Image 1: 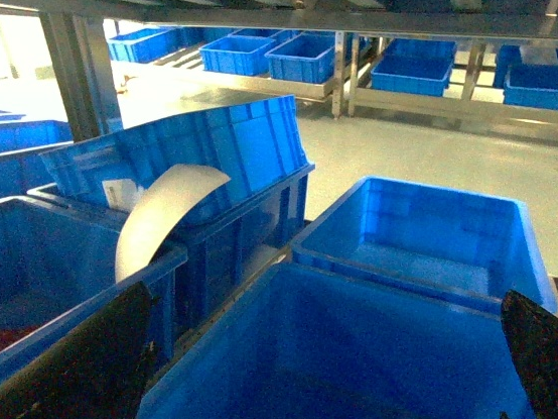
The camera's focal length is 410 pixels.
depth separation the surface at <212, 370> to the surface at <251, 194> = 0.334 m
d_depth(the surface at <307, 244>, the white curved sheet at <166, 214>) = 0.082 m
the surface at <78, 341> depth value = 0.076 m
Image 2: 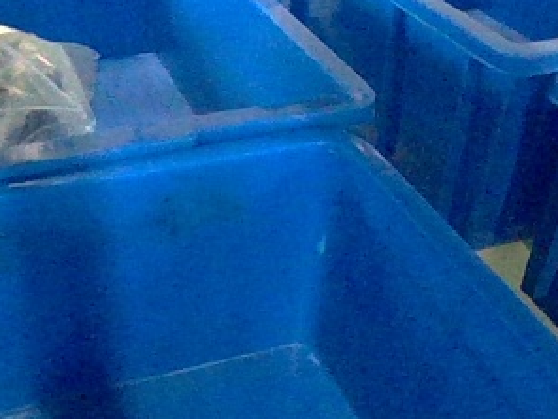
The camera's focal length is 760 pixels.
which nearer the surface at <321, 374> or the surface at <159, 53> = the surface at <321, 374>
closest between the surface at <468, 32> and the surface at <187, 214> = the surface at <187, 214>
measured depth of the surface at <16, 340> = 0.407 m
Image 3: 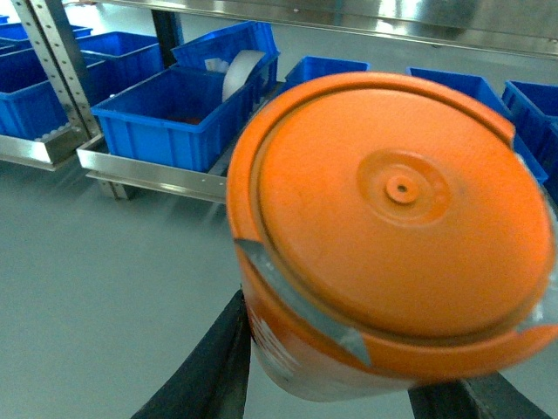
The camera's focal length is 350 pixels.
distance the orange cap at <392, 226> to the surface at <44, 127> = 1.453 m
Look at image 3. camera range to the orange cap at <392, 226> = 0.067 m
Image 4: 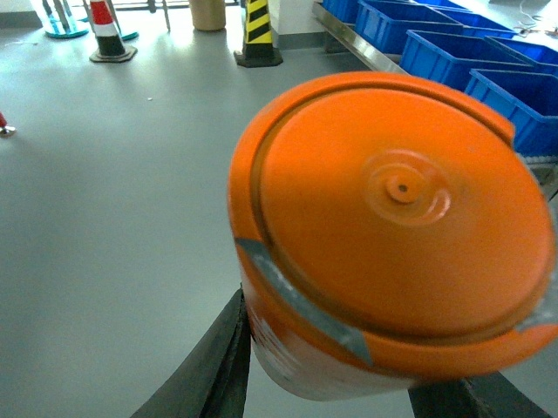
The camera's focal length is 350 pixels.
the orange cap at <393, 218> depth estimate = 0.074 m
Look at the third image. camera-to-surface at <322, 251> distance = 0.066 m
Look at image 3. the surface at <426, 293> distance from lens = 0.064 m
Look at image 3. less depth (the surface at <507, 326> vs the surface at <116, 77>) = the surface at <507, 326>
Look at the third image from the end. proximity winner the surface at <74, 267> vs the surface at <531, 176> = the surface at <74, 267>
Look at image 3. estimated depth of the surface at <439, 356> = 0.061 m
